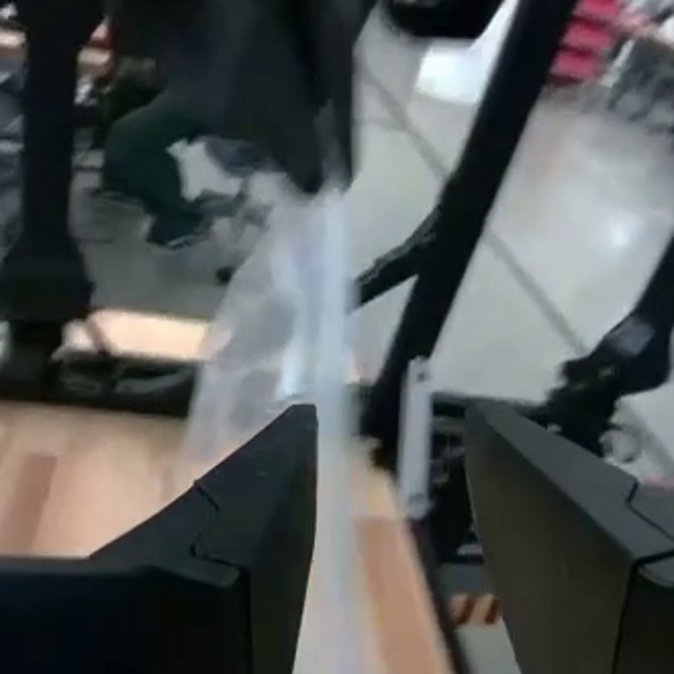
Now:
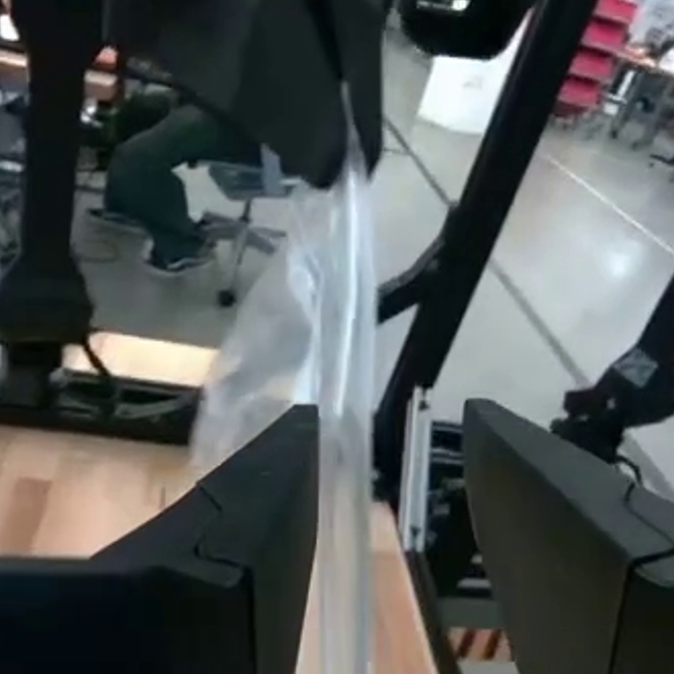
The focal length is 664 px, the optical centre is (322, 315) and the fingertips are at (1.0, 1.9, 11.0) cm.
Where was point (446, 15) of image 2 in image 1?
[425, 7]
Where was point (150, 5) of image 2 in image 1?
[147, 3]
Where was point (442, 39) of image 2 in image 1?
[427, 25]
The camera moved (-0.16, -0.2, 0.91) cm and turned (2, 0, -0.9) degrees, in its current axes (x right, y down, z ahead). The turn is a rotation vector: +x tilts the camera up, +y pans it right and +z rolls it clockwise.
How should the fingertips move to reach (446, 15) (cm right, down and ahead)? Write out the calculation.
In image 1: (425, 7)
Lens distortion: too large to triangulate
Depth ≈ 19.7 cm
Right of the camera = (x - centre x) · depth / focal length = (446 - 322) · 19.7 / 664 = 3.7 cm
Down from the camera = (y - centre y) · depth / focal length = (15 - 315) · 19.7 / 664 = -8.9 cm
Offset = (right, down, depth) - fingertips = (3.7, -8.9, 19.7) - (1.0, 1.9, 11.0) = (2.7, -10.8, 8.7) cm
Would the fingertips close on that exact spot? no
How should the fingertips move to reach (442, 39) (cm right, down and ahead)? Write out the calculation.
In image 1: (427, 25)
Lens distortion: small, but the point shifts too little to triangulate reliably
Depth ≈ 20.7 cm
Right of the camera = (x - centre x) · depth / focal length = (442 - 322) · 20.7 / 664 = 3.7 cm
Down from the camera = (y - centre y) · depth / focal length = (39 - 315) · 20.7 / 664 = -8.6 cm
Offset = (right, down, depth) - fingertips = (3.7, -8.6, 20.7) - (1.0, 1.9, 11.0) = (2.7, -10.5, 9.7) cm
Would the fingertips close on that exact spot? no
